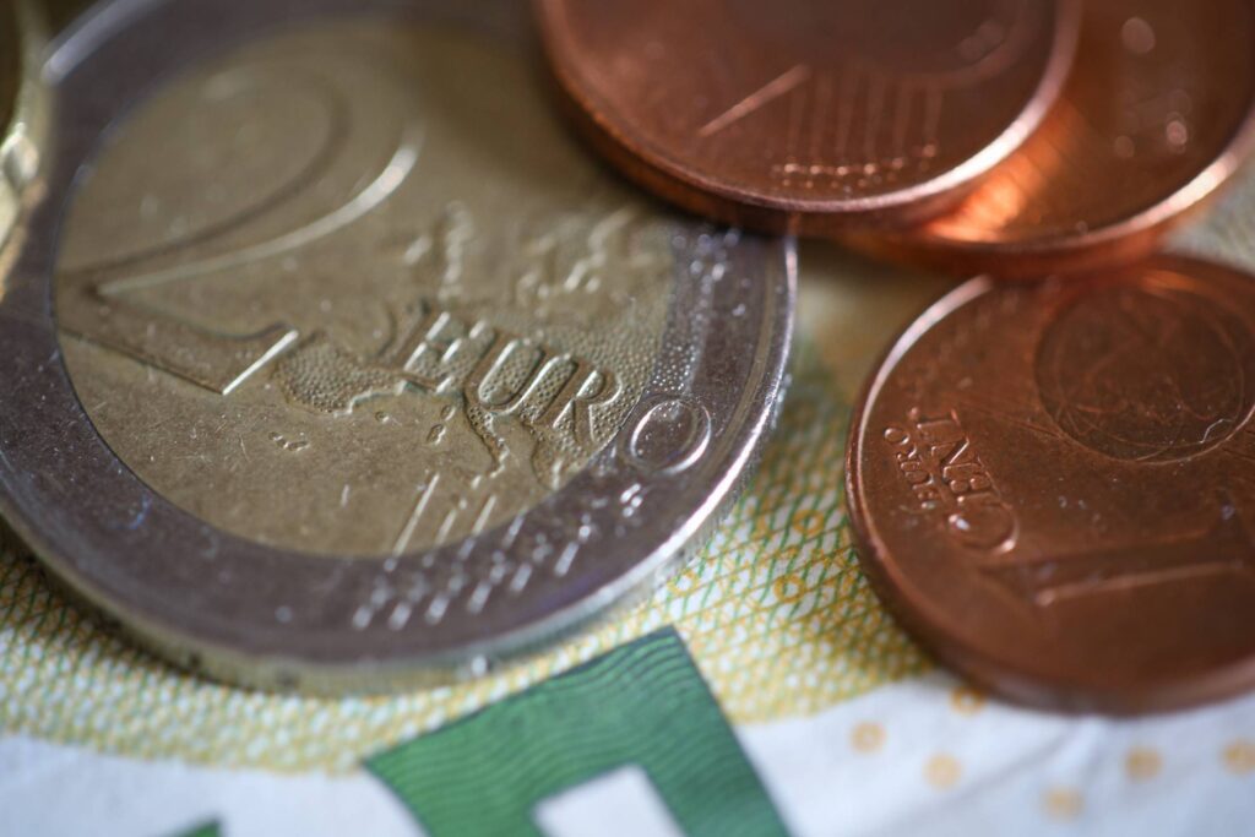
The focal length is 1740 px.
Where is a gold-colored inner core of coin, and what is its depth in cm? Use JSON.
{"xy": [357, 294], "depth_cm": 5.2}
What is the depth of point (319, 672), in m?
0.04
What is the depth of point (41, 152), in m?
0.06
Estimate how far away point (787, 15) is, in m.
0.06
